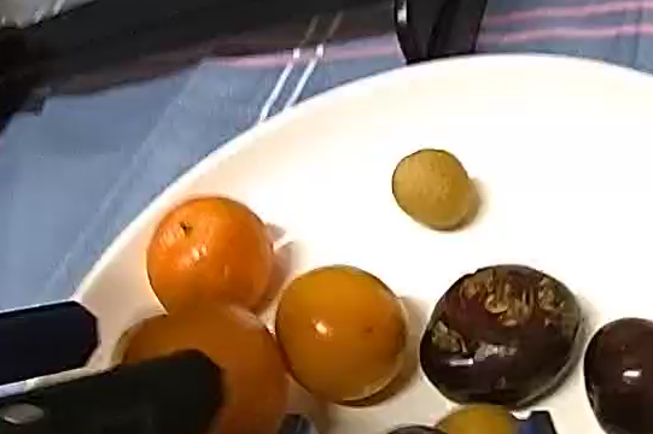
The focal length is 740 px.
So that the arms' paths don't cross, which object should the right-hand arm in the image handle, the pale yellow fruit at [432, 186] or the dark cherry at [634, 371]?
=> The dark cherry
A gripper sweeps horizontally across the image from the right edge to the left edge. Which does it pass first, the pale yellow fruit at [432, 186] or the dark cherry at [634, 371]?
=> The dark cherry
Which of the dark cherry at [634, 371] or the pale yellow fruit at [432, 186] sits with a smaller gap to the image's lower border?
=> The dark cherry
